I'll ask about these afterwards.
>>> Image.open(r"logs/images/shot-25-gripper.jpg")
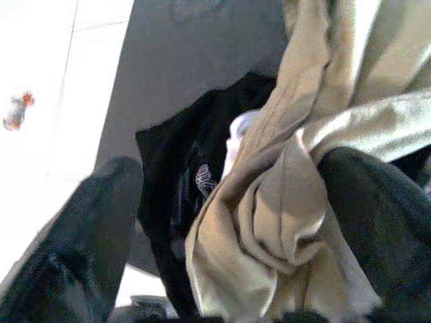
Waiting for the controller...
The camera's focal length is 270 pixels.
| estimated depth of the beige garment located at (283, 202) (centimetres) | 9 |
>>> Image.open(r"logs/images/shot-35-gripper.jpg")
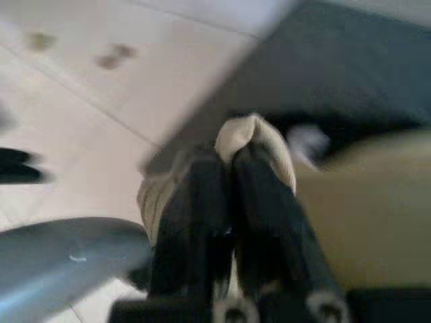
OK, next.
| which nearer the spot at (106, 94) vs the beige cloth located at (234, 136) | beige cloth located at (234, 136) |
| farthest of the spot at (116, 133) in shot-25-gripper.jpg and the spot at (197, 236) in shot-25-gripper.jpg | spot at (116, 133) in shot-25-gripper.jpg |
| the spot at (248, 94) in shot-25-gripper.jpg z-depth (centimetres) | 24 |
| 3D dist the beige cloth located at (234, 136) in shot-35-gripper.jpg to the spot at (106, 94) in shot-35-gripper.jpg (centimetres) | 88 |
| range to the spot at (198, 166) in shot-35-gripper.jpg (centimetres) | 7 |
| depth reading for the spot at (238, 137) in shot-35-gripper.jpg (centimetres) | 9 |
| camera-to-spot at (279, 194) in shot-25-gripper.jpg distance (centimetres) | 9 |
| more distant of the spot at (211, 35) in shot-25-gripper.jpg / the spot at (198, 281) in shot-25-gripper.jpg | spot at (211, 35) in shot-25-gripper.jpg |
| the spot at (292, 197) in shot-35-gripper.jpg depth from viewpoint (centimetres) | 7 |
